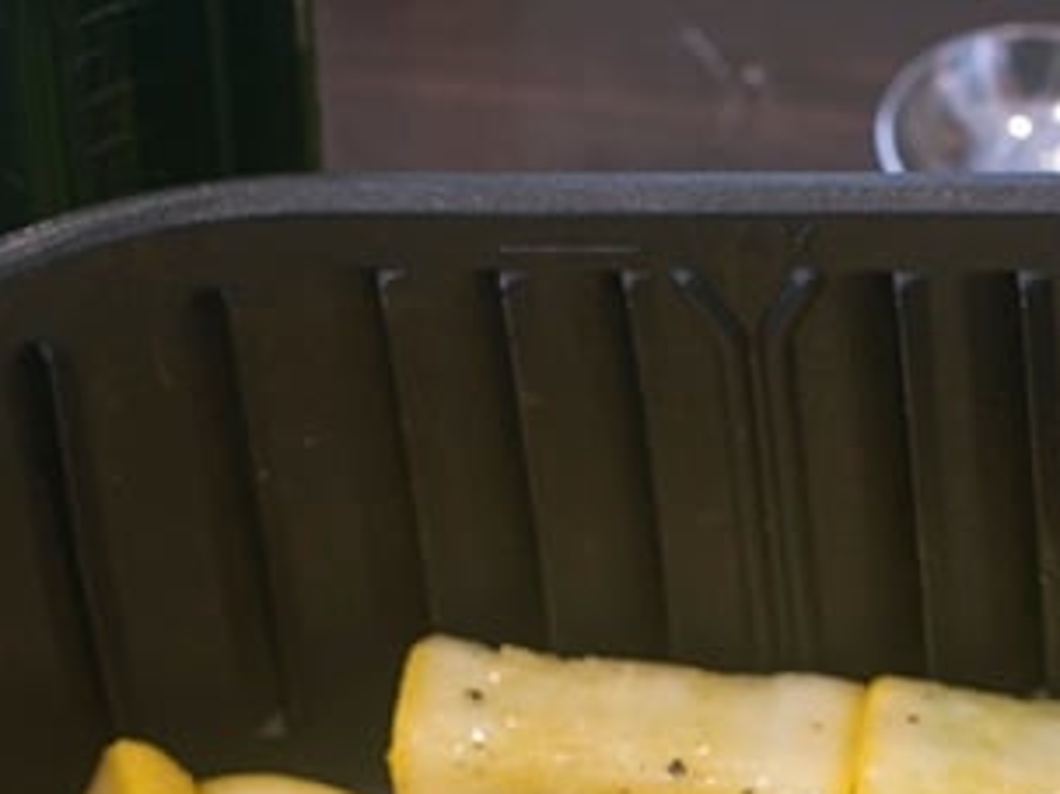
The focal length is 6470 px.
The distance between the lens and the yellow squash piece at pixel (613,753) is 72.6 cm.
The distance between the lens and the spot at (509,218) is 70.6 cm.
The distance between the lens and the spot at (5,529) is 71.7 cm.
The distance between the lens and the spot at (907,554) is 73.6 cm.
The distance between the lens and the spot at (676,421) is 72.5 cm.
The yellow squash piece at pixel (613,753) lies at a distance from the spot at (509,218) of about 6.2 cm.
